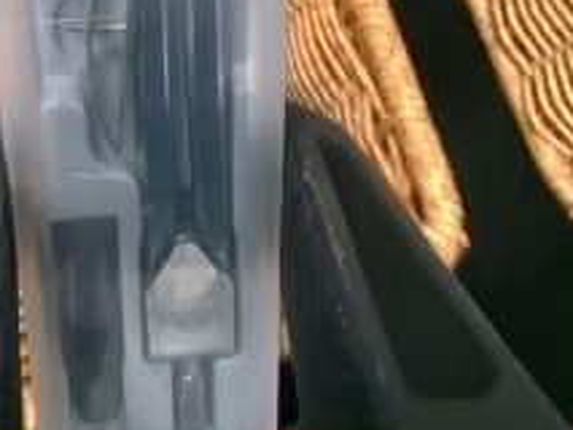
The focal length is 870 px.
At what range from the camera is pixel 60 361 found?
0.387 feet

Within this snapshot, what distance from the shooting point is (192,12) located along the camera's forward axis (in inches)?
4.04

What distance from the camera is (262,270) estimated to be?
0.118m

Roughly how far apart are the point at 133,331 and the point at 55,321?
0.035ft

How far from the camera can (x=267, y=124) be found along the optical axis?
0.368 ft

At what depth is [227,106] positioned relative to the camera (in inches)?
4.30

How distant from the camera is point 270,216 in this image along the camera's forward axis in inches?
4.58

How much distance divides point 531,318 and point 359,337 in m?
0.211

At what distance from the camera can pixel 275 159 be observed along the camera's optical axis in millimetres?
114

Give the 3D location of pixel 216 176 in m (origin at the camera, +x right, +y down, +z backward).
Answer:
(-0.009, -0.005, -0.112)

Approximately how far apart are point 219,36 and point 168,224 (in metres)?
0.025

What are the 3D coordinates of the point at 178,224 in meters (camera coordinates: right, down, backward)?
(-0.014, 0.001, -0.114)

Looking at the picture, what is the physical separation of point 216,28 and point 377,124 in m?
0.128

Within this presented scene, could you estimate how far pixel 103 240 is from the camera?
0.368 ft

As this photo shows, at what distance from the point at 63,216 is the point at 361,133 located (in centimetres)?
13.4

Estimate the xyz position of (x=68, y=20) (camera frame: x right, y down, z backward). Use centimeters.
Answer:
(-2.5, -2.3, -10.0)

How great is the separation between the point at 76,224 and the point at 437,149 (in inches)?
4.99

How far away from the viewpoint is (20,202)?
0.352 ft
